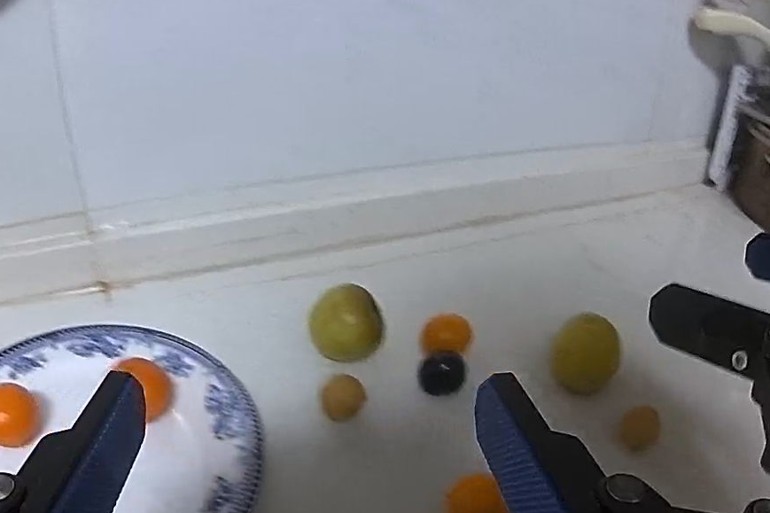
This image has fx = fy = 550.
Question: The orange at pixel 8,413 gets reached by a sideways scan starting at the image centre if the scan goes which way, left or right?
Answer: left

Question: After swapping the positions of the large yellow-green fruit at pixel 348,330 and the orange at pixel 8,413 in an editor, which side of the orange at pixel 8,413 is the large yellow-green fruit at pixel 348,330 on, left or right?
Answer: left

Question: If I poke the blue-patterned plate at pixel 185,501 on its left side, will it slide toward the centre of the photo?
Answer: yes

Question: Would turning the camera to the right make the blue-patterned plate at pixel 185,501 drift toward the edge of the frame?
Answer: yes

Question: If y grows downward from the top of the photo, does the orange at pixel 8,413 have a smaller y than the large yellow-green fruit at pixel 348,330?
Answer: no

